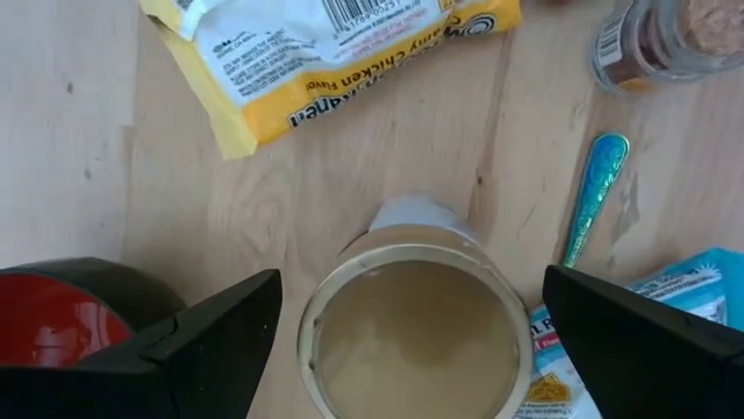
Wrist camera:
**Question:** What distance is the tall spice jar from the robot's fingertips?
**Answer:** 2 cm.

**Question:** Check the wrist cam and decide if the hand goes up or down to aim at the blue pouch.
**Answer:** Down.

**Question:** How much up-down offset separates the yellow ramen packet from the TCP's approach line in the tool frame?
**Answer:** 6 cm up.

**Question:** Figure out the three-component gripper-frame offset to the red bowl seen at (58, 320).
**Answer:** 16 cm left, then 6 cm down, then 5 cm forward.

**Question:** how far ahead along the gripper direction is the yellow ramen packet
**Answer:** 6 cm.

**Question:** Distance of the teal spoon from the lens?
**Answer:** 18 cm.

**Question:** Move the jaws to point at the teal spoon: how far each way?
**Answer:** 10 cm right, then 0 cm up.

